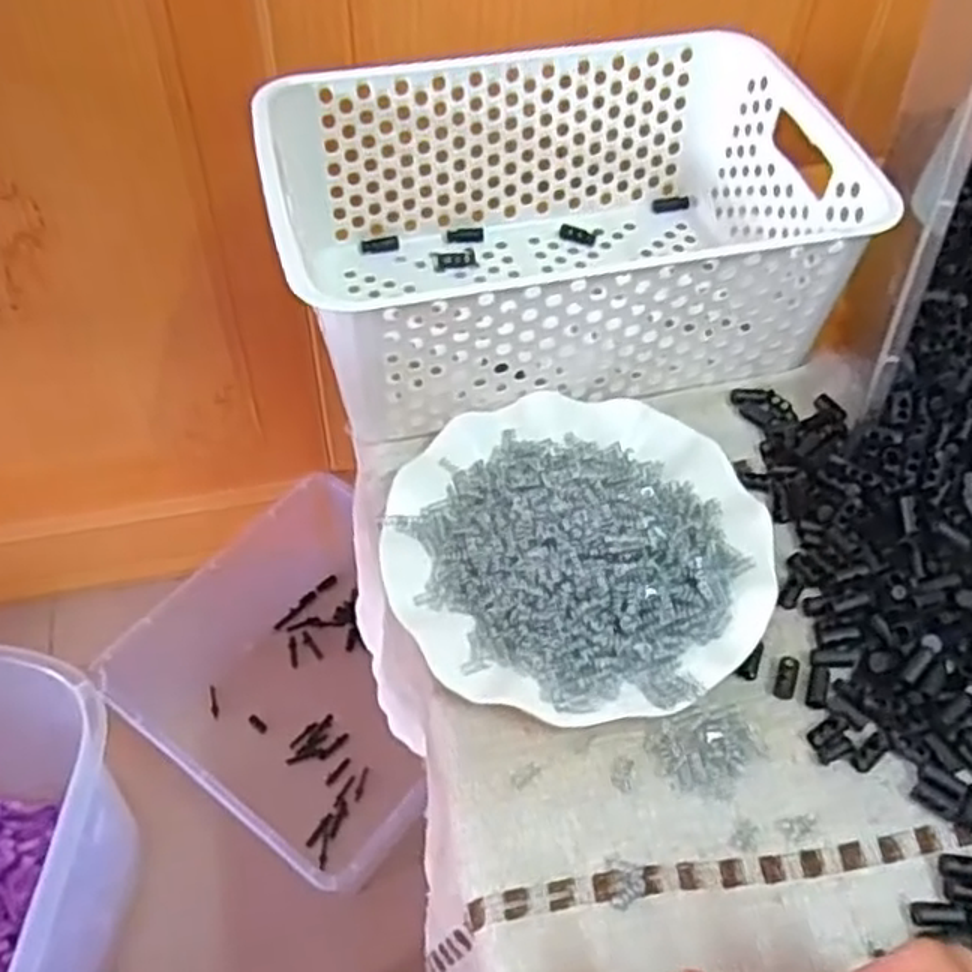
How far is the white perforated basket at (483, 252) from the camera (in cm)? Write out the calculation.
Edge pixels: (288, 285), (891, 182)
True size: about 35.4 cm
Size in the image = sqrt((891 - 288)^2 + (285 - 182)^2) = 612 px
Focal length: about 950 px
Depth = focal length * true size / size in the image = 950 * 35.4 / 612 = 55.0 cm
